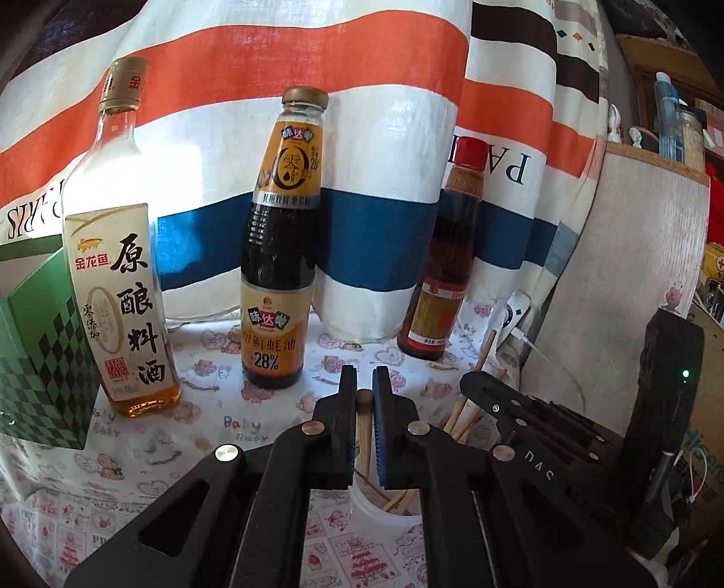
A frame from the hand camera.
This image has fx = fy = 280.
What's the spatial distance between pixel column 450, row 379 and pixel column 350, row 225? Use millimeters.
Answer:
214 mm or so.
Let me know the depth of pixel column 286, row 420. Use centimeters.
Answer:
Pixel column 286, row 420 sits about 21.1 cm away.
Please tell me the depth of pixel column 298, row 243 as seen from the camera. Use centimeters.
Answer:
Roughly 19.0 cm.
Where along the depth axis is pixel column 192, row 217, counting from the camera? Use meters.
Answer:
Pixel column 192, row 217 sits about 0.175 m away.
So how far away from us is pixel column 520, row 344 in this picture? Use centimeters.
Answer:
It's 37.3 cm away.
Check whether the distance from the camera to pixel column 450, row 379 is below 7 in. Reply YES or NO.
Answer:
NO
